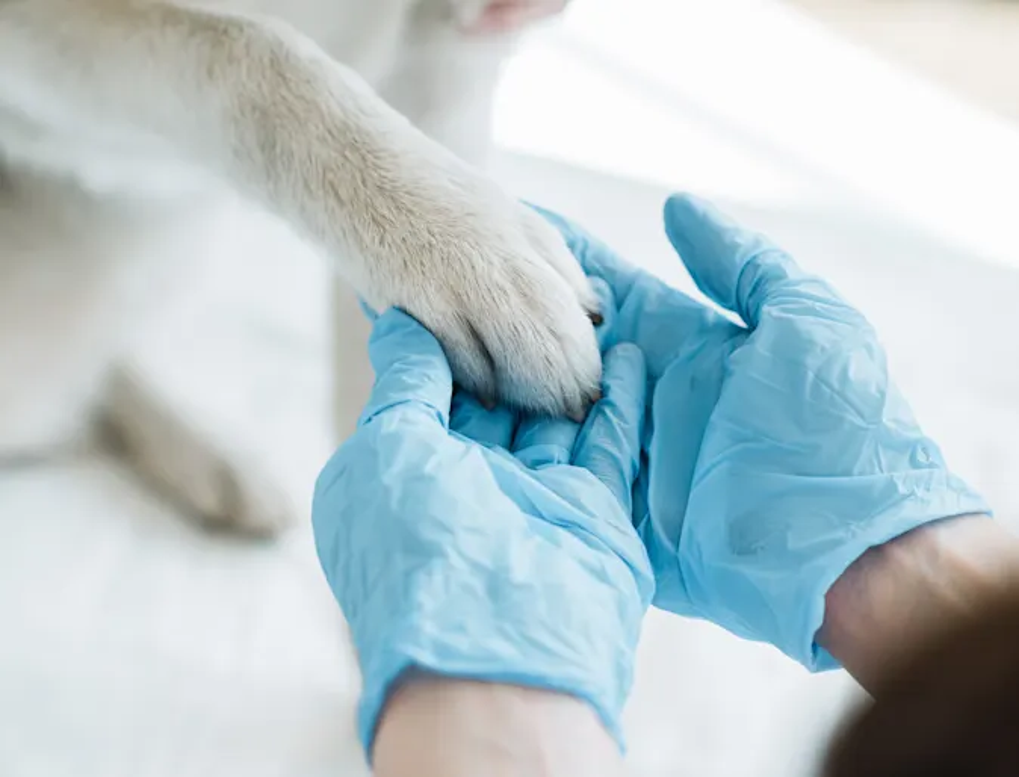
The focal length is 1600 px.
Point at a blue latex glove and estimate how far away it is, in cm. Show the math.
Location: (764, 433)
Edge pixels: (678, 197), (832, 664)
Size in pixels = √((832 − 678)² + (664 − 197)²) = 492 px
Real size ≈ 17.0 cm
Distance = focal length × real size ÷ size in pixels = 1600 × 17.0 ÷ 492 = 55.3 cm
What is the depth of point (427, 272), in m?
0.563
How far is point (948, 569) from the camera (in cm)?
50.7
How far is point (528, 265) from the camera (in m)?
0.568
